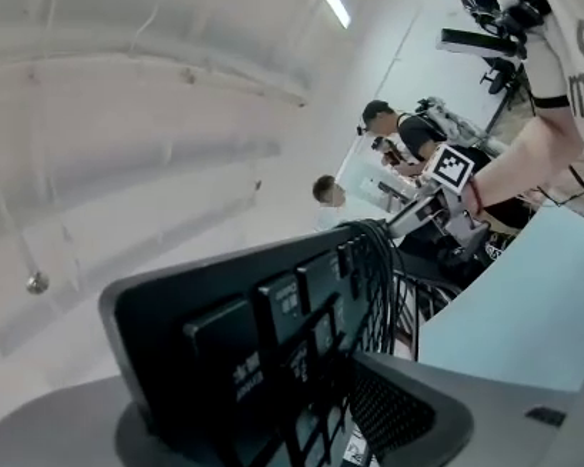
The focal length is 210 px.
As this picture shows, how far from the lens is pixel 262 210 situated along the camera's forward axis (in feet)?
18.54

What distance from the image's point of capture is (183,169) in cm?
287.9

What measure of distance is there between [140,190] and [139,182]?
0.427 feet

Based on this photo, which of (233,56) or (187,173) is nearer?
(233,56)

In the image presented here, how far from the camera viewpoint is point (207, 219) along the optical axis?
13.451 feet

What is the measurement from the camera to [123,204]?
2.27 meters

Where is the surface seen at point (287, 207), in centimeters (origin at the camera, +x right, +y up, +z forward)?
(-11.2, 66.7, 555.7)

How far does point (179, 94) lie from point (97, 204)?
152.5cm

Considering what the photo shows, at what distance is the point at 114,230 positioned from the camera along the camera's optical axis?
2328 millimetres

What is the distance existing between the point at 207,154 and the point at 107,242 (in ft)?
6.13

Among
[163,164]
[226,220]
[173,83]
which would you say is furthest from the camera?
[226,220]

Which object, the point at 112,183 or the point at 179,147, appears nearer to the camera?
the point at 112,183

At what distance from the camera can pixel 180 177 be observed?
292.4 centimetres

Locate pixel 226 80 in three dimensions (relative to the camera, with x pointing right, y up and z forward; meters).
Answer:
(-0.866, 2.033, 2.516)

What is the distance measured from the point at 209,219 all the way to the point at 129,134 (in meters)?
2.37

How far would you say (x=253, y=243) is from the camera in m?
5.93

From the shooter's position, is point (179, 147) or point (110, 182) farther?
point (179, 147)

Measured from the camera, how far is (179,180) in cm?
292.1

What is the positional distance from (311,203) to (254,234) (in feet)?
5.78

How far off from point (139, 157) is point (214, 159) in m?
1.31

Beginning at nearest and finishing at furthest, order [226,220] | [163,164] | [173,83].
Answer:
[173,83]
[163,164]
[226,220]

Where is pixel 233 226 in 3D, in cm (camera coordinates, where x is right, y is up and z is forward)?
(-141.5, 18.3, 514.4)

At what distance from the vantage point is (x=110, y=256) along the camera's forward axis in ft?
7.98
